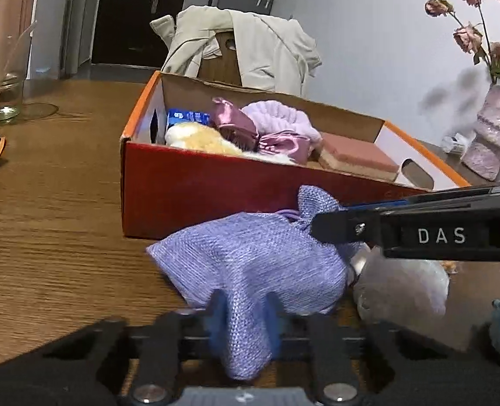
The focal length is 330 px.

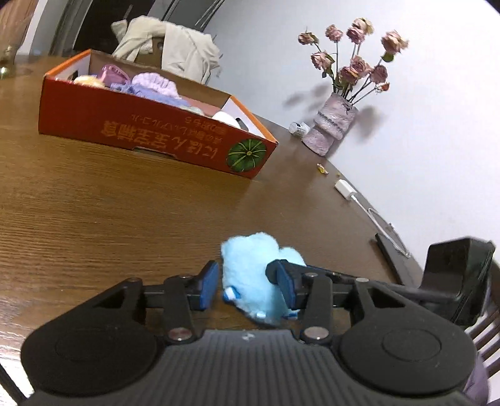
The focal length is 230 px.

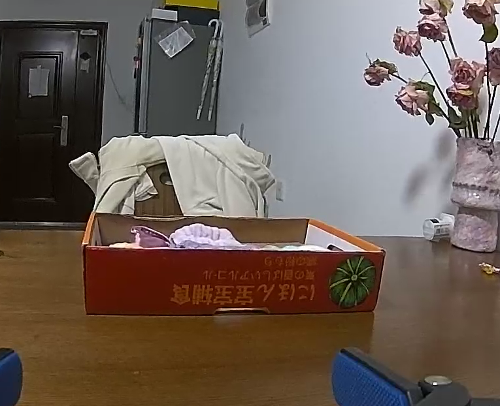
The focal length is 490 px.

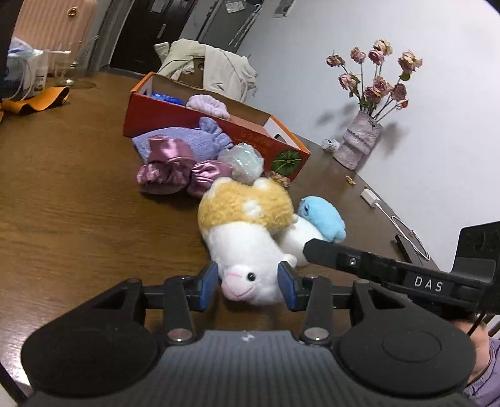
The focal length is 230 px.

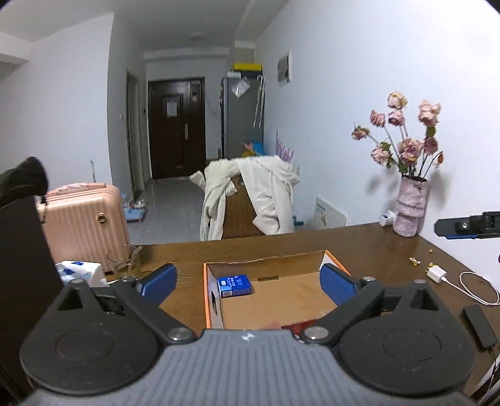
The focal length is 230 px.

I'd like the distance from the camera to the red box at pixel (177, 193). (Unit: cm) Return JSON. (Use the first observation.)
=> {"value_cm": 19.7}
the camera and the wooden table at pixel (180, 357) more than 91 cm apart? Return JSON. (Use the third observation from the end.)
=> {"value": false}
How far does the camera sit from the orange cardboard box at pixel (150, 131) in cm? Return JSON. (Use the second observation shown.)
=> {"value_cm": 24.4}
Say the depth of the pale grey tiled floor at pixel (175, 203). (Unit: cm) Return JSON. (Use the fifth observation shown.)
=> {"value_cm": 332.2}
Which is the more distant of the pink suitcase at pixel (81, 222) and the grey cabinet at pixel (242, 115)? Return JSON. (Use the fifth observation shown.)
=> {"value": "grey cabinet"}
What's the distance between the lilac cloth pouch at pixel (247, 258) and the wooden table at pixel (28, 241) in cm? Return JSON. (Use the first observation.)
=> {"value_cm": 14.7}
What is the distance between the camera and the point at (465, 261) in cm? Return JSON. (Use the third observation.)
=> {"value_cm": 85.7}
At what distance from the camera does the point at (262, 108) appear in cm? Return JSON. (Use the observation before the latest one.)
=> {"value_cm": 176.3}
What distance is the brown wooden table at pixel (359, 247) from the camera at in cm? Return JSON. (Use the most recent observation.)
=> {"value_cm": 74.3}
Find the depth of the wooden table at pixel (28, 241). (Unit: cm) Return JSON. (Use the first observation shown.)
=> {"value_cm": 17.9}
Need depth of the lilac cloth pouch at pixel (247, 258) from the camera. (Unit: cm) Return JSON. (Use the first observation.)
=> {"value_cm": 15.7}
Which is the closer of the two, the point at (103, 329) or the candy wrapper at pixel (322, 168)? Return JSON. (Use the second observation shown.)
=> {"value": "point at (103, 329)"}
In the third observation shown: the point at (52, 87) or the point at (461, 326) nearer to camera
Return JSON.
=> {"value": "point at (461, 326)"}
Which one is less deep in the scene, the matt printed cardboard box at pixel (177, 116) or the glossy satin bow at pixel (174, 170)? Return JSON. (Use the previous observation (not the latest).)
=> {"value": "glossy satin bow"}
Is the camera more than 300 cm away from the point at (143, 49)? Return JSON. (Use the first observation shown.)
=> {"value": true}
